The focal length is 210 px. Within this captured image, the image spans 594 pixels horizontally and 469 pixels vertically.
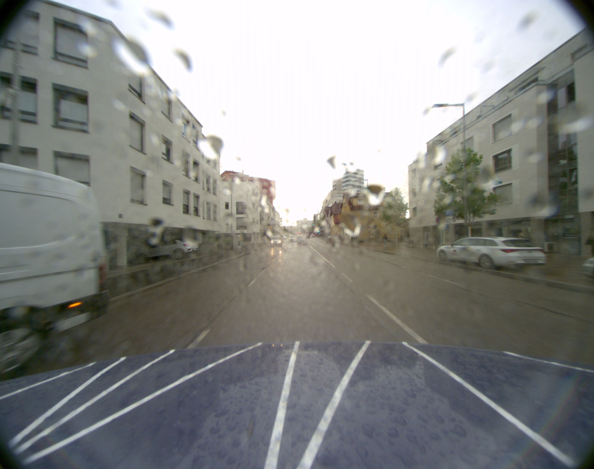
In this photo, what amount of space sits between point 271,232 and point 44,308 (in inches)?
1877

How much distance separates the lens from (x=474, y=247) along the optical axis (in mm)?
9996

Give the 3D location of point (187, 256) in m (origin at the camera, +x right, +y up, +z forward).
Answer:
(-8.48, -1.51, 15.99)

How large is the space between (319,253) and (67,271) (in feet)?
51.7

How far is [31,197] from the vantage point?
8.39 feet

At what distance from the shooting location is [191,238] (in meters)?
18.6

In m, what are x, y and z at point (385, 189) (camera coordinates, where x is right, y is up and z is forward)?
(19.75, 10.63, 47.35)

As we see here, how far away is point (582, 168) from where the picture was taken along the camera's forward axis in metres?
13.5

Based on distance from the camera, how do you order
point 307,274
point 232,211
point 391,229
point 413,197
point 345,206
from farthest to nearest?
point 345,206 → point 391,229 → point 232,211 → point 413,197 → point 307,274

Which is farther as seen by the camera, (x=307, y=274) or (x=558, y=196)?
(x=558, y=196)

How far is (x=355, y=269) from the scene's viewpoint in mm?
9789

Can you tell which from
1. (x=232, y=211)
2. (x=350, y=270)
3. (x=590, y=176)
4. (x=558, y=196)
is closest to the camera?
(x=350, y=270)

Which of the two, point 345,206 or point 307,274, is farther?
point 345,206

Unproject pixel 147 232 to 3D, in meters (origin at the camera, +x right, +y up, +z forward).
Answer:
(-12.48, 0.33, 17.22)

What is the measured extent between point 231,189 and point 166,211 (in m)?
25.9

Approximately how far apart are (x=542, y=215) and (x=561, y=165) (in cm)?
367

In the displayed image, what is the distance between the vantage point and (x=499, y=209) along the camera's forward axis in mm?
19116

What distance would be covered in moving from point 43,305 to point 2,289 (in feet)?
1.39

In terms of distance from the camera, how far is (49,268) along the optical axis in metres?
2.62

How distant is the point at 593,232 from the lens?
35.9 ft

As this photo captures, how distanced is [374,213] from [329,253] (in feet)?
92.8

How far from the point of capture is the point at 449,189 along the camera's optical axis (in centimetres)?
1769
